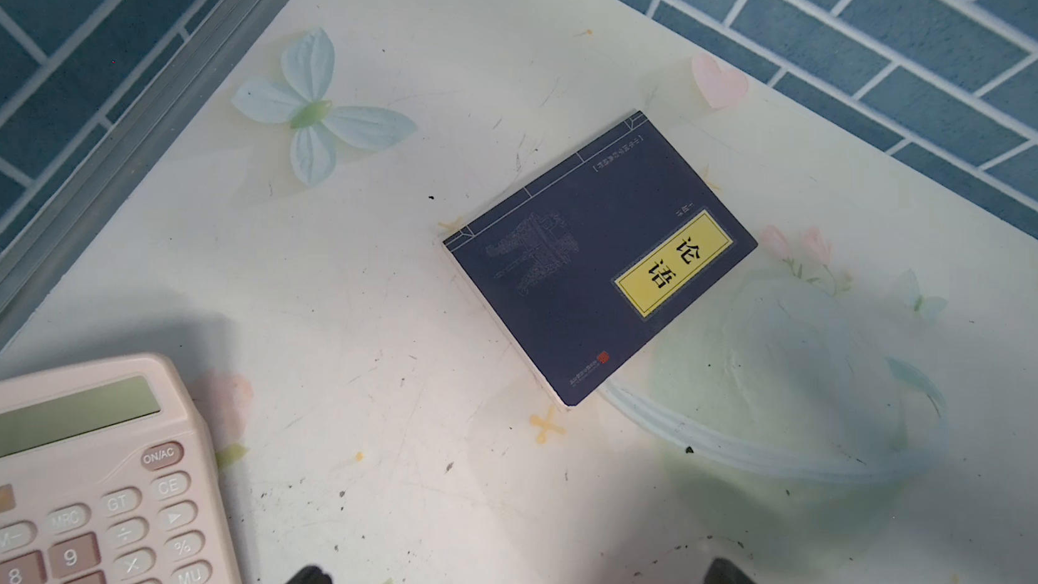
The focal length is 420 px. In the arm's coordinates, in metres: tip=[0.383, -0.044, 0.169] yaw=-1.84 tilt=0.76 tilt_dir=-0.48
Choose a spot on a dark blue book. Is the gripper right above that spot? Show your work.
Dark blue book: pixel (597, 252)
Spot straight below the gripper: (464, 492)
Gap right in the picture ≈ 0.084 m
Gap up in the picture ≈ 0.143 m
Picture right, in the arm's axes = (cos(yaw), sin(yaw)) = (cos(-1.84), sin(-1.84)) = (-0.266, -0.964)
Picture up, in the arm's axes = (-sin(yaw), cos(yaw)) = (0.964, -0.266)
Move = gap right · picture right + gap up · picture up = 0.084 · (-0.266, -0.964) + 0.143 · (0.964, -0.266) = (0.116, -0.119) m
Target = tip + move = (0.383, -0.044) + (0.116, -0.119) = (0.499, -0.163) m
Length of the move = √(0.116² + (-0.119)²) = 0.166 m
Lined up (within 0.02 m)? 0.166 ≥ 0.02, so no
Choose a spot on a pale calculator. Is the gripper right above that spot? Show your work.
Pale calculator: pixel (84, 578)
Spot straight below the gripper: (464, 492)
Gap right in the picture ≈ -0.172 m
Gap up in the picture ≈ -0.030 m
Picture right, in the arm's axes = (cos(yaw), sin(yaw)) = (cos(-1.84), sin(-1.84)) = (-0.266, -0.964)
Picture up, in the arm's axes = (-sin(yaw), cos(yaw)) = (0.964, -0.266)
Move = gap right · picture right + gap up · picture up = -0.172 · (-0.266, -0.964) + (-0.030) · (0.964, -0.266) = (0.017, 0.174) m
Target = tip + move = (0.383, -0.044) + (0.017, 0.174) = (0.400, 0.130) m
Length of the move = √(0.017² + 0.174²) = 0.175 m
Lined up (within 0.02 m)? 0.175 ≥ 0.02, so no
